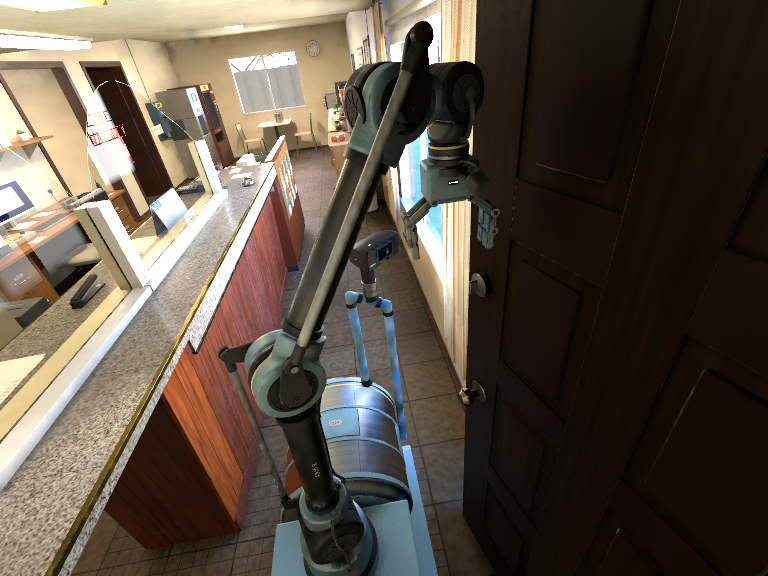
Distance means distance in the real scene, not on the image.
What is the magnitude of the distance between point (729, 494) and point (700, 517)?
7.6 centimetres

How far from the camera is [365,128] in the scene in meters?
0.455

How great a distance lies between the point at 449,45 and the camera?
3.753 feet

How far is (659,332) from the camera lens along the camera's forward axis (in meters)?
0.480

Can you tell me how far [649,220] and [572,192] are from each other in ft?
0.416

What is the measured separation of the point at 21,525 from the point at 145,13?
2.948 meters

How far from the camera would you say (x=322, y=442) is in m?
0.704

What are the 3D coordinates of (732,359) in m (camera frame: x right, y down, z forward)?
(0.401, 0.082, 0.414)

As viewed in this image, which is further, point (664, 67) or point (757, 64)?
point (664, 67)

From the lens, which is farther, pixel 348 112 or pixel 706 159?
pixel 348 112

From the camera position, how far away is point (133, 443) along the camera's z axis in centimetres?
84.1

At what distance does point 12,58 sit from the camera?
146.60 inches

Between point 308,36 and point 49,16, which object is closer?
point 49,16

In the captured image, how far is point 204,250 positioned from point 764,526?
181.9cm

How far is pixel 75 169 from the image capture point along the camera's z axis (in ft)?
16.941

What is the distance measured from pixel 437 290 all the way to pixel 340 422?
134.0cm

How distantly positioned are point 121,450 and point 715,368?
1076 mm

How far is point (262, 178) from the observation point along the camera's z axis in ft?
8.592

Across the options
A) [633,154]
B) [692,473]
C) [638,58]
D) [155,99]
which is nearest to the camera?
[638,58]

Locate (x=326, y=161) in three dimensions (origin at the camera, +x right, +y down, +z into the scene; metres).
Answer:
(-1.202, -2.644, 7.508)

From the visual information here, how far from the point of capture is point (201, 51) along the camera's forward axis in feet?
24.370

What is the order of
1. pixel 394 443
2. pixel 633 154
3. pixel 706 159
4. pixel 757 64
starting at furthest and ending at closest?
pixel 394 443 → pixel 633 154 → pixel 706 159 → pixel 757 64

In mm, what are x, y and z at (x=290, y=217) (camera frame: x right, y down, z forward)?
(-943, -711, 3620)
